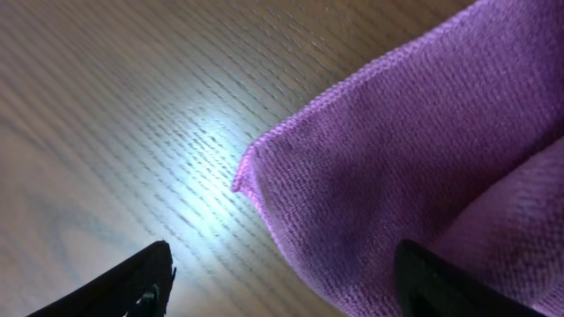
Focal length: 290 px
what in-plane offset gets the end effector aligned with the cloth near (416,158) in the wrist cam view
Give it in metres. 0.052 to the right, then 0.026 up
Along the tool's pointing axis, how far past the tip is the cloth? Give it in metres. Number only. 0.027
